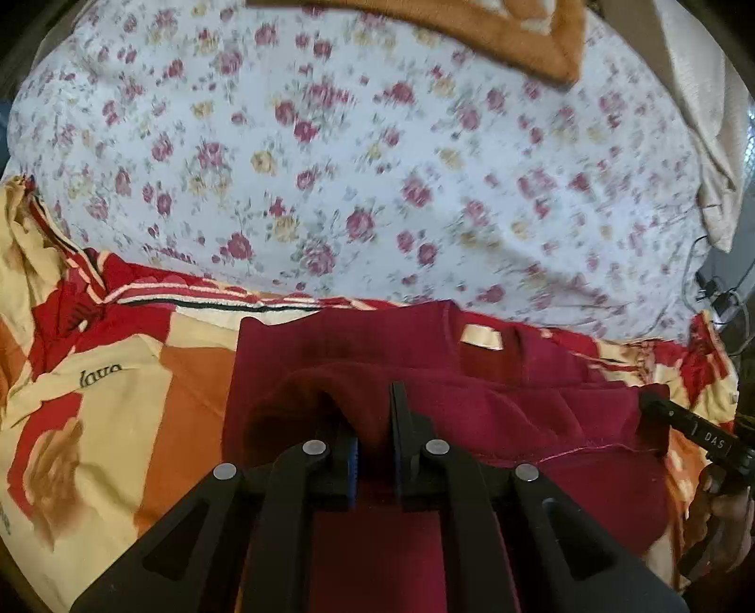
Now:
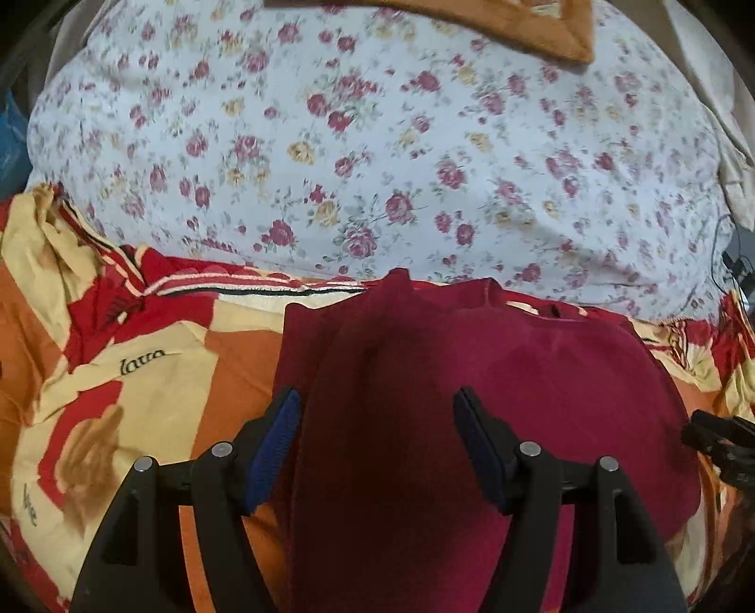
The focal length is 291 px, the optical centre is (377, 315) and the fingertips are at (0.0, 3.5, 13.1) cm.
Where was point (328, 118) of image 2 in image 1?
[295, 128]
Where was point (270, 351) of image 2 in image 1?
[222, 369]
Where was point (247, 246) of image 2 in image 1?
[205, 258]
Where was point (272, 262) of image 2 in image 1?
[229, 275]
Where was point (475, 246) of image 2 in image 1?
[437, 266]
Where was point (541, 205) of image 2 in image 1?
[509, 226]
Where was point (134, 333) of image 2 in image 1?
[94, 343]
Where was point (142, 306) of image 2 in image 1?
[103, 314]
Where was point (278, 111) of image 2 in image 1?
[245, 118]
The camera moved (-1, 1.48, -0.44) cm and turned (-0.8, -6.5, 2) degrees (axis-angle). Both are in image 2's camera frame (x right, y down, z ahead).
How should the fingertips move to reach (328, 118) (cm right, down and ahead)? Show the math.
Match in image 1: (295, 128)
Lens distortion: too large to triangulate
Depth by eye ≈ 22.7 cm
Right of the camera ≈ -4.7 cm
Down from the camera ≈ -18.7 cm
From the fingertips = (right, down, depth) - fingertips = (-4.7, -18.7, 22.7) - (0.0, 3.5, 13.1) = (-4.7, -22.2, 9.6) cm
Between the fingers? no
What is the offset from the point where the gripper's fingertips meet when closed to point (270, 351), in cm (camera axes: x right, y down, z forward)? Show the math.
Match in image 1: (222, 369)
Lens distortion: too large to triangulate
Depth by eye ≈ 21.2 cm
Right of the camera ≈ -8.3 cm
Down from the camera ≈ 2.8 cm
From the fingertips = (right, down, depth) - fingertips = (-8.3, 2.8, 21.2) - (0.0, 3.5, 13.1) = (-8.3, -0.7, 8.1) cm
Between the fingers? no
